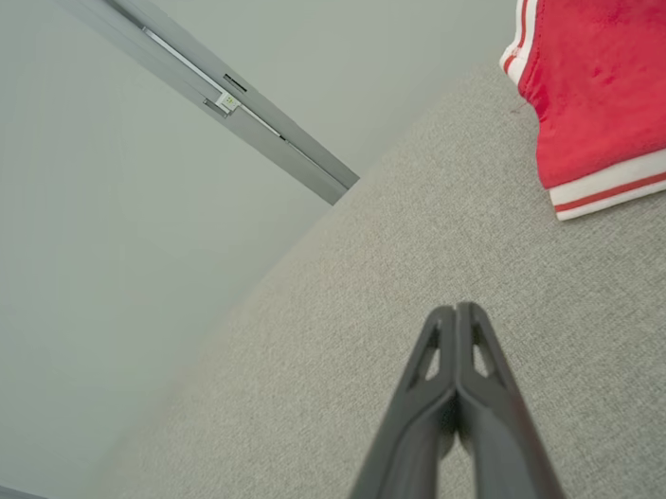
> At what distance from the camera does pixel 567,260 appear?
Roughly 185 millimeters.
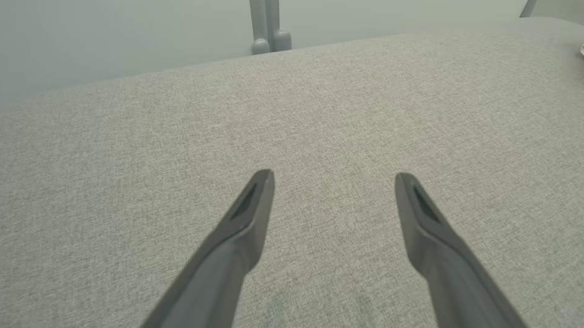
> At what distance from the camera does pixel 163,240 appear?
Roughly 189 millimeters.
